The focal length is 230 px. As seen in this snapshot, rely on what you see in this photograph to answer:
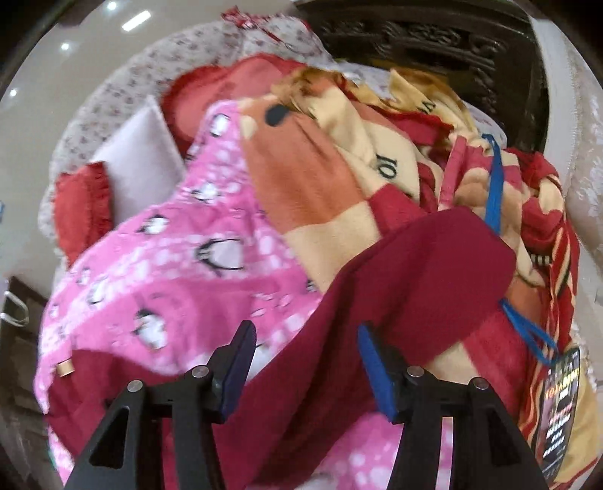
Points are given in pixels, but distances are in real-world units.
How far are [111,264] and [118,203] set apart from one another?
1.273ft

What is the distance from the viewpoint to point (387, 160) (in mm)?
179

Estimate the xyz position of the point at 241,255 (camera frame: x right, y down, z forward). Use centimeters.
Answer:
(-6.4, -1.2, 23.6)

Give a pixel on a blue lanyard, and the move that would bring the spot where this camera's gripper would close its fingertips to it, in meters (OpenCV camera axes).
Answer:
(494, 188), offset (0.166, -0.106, 0.014)

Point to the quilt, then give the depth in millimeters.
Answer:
(169, 264), 199 millimeters

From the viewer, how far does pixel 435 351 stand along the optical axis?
0.126 m

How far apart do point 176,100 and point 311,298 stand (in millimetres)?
707

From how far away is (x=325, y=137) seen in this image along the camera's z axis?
17.8cm

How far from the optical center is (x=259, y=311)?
0.206m

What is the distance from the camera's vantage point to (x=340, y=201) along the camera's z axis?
170mm

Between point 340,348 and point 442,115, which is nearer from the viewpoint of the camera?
point 340,348

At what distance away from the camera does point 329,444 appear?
130 millimetres

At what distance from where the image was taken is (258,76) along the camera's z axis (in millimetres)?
442

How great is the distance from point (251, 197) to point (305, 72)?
17.3 centimetres

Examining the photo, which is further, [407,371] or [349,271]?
[349,271]

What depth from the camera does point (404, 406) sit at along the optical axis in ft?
0.201

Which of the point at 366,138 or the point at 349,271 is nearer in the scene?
the point at 349,271

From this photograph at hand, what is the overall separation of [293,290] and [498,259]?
18.1 cm

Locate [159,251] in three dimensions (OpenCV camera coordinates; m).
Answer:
(-0.147, -0.017, 0.205)
